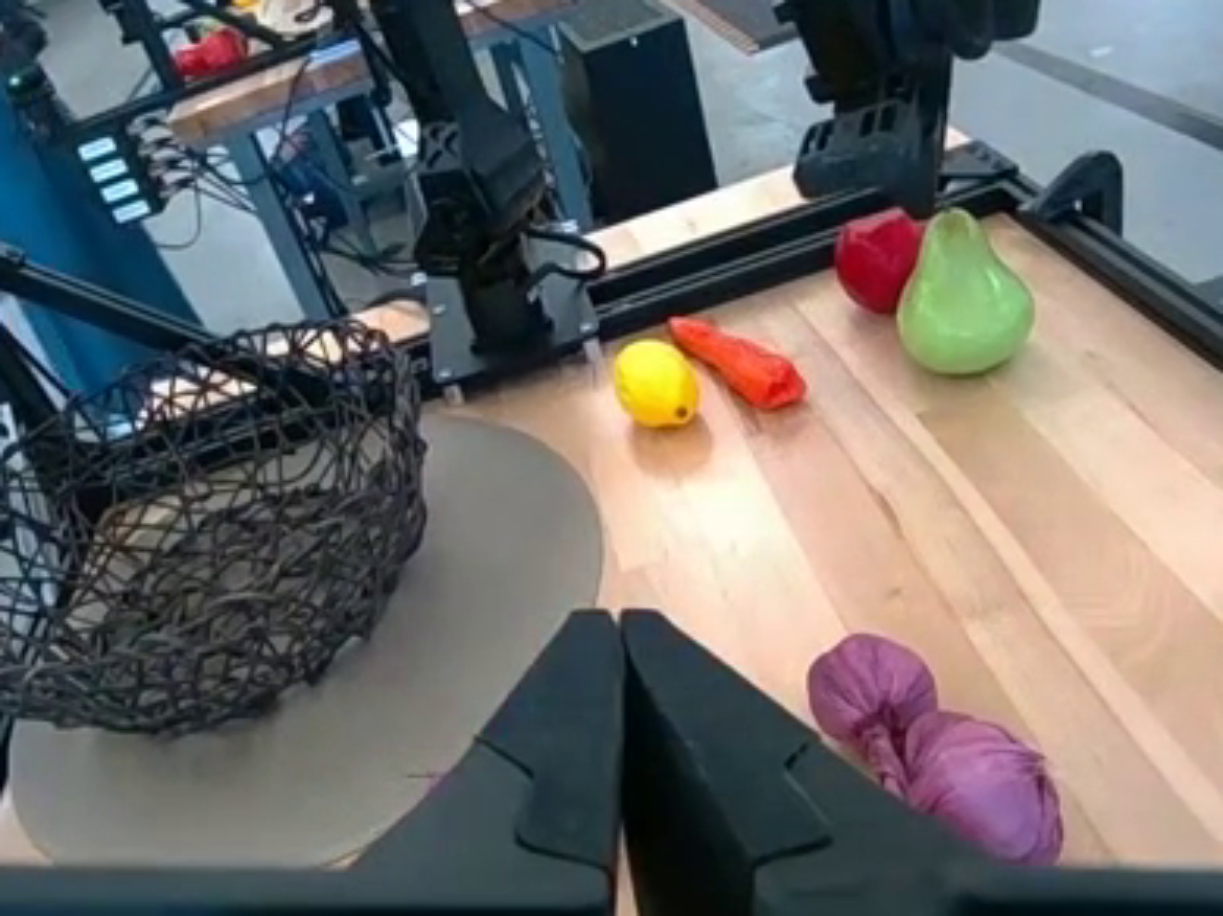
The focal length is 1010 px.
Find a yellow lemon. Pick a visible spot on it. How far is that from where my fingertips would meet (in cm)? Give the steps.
Where the fingertips would meet: at (607, 669), depth: about 10.9 cm
Yellow lemon: at (650, 365), depth: about 63.2 cm
Forward = object depth - fingertip depth = 63.2 - 10.9 = 52.3 cm
Right of the fingertips: about 7.8 cm
Down from the fingertips: about -10.2 cm
Total distance = sqrt(forward^2 + right^2 + down^2) = sqrt(52.3^2 + 7.8^2 + (-10.2)^2) = 53.9 cm
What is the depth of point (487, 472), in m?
0.671
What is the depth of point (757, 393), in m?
0.622
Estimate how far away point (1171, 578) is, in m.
0.444
